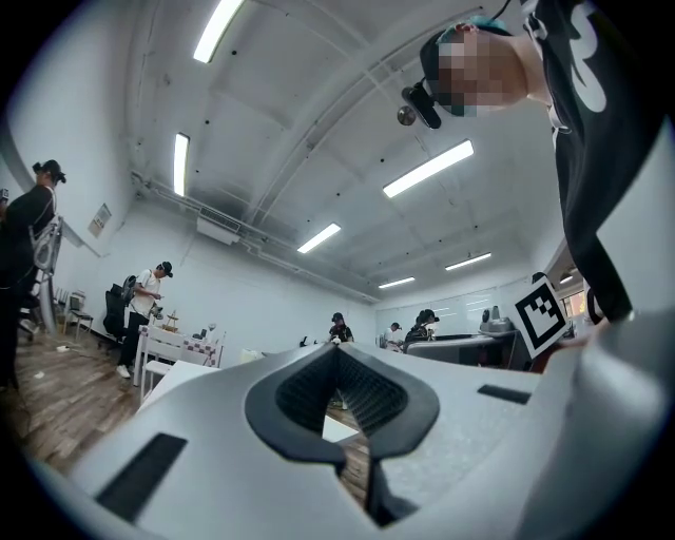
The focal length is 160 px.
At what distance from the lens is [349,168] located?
2.386 metres

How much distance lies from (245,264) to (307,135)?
3121 mm

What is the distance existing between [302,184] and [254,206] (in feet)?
3.594

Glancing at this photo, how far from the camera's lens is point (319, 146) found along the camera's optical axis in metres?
1.880

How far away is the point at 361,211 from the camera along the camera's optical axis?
3299 mm

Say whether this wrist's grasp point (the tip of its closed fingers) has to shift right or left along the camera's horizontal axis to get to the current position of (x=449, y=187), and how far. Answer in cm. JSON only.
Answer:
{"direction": "right", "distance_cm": 216.1}

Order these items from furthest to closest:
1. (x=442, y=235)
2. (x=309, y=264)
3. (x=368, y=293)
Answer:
(x=368, y=293), (x=309, y=264), (x=442, y=235)

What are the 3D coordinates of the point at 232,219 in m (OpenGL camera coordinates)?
(-1.974, 0.900, -2.641)

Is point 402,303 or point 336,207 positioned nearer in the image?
point 336,207

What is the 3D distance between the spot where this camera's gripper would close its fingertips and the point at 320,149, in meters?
2.729

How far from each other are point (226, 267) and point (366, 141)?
374.1cm

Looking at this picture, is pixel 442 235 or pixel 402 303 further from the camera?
pixel 402 303

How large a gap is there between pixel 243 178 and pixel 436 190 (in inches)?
142.09

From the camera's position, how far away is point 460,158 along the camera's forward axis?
1.273m

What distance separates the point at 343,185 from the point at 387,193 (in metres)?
1.138

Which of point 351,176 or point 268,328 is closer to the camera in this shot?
point 351,176

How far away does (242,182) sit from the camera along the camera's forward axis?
8.131 feet

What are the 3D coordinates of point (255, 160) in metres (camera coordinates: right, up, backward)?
(-1.303, 1.720, -2.122)

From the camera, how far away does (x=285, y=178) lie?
8.274 ft

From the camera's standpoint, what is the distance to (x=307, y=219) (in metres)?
3.595

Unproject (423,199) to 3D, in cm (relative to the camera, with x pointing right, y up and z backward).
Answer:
(176.8, 137.4, -286.1)

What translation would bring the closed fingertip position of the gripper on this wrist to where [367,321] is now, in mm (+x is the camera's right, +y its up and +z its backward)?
(1232, -2114, -6002)

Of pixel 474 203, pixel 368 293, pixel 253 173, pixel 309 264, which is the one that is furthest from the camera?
pixel 368 293

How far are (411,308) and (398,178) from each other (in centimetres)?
461.6

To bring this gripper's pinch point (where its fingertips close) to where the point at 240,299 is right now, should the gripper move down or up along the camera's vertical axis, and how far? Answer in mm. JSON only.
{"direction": "down", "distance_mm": 684}

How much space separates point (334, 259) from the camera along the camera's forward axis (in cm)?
530.1

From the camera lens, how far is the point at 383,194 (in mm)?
2851
